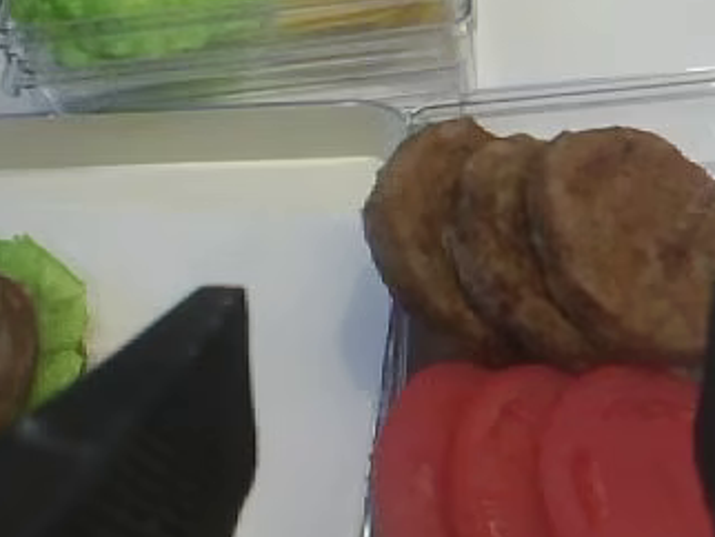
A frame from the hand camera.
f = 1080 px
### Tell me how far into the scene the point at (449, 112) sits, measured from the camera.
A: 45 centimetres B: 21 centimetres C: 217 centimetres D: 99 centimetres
A: 45 centimetres

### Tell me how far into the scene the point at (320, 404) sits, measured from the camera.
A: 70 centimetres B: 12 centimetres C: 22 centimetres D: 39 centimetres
D: 39 centimetres

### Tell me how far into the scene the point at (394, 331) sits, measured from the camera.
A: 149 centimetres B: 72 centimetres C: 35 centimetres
C: 35 centimetres

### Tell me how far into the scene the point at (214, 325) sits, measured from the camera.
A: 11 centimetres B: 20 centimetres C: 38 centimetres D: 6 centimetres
A: 11 centimetres

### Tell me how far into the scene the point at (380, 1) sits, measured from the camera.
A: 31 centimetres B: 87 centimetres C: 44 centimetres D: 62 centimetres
C: 44 centimetres

